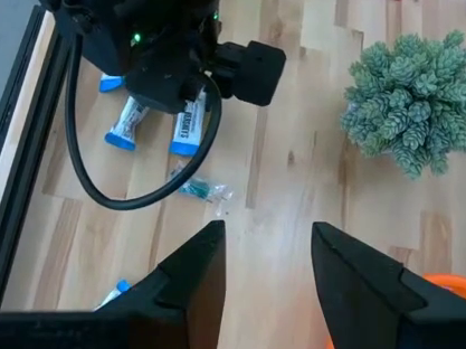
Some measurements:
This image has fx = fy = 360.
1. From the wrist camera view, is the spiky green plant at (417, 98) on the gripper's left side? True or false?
False.
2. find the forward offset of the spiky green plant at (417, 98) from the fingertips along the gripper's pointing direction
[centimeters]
25.8 centimetres.
